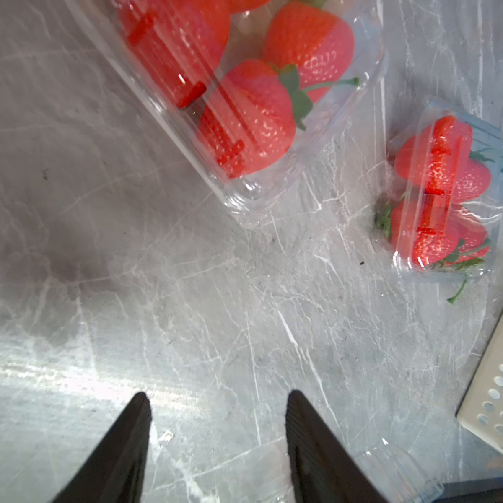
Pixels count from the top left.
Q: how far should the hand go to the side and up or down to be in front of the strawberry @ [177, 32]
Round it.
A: 1 centimetre left; 10 centimetres up
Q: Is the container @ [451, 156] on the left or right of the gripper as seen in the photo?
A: right
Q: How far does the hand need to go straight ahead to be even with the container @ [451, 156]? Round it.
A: around 11 centimetres
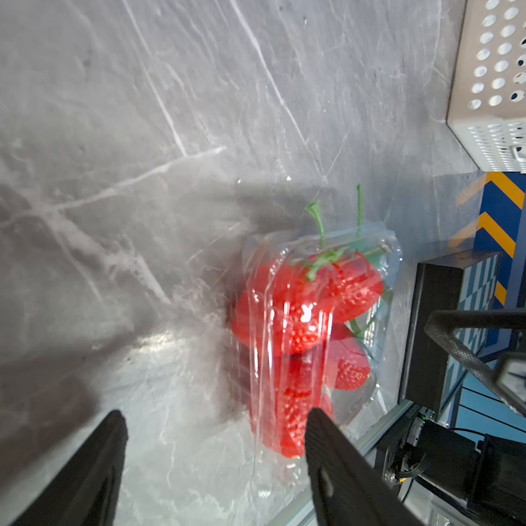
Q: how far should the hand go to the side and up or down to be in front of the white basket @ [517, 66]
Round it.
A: 27 centimetres right; 11 centimetres up
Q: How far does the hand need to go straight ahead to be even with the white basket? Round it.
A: around 25 centimetres
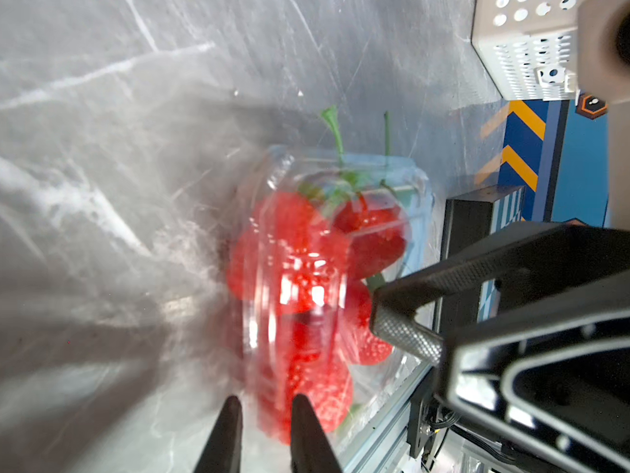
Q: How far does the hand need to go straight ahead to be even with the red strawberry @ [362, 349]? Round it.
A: around 3 centimetres
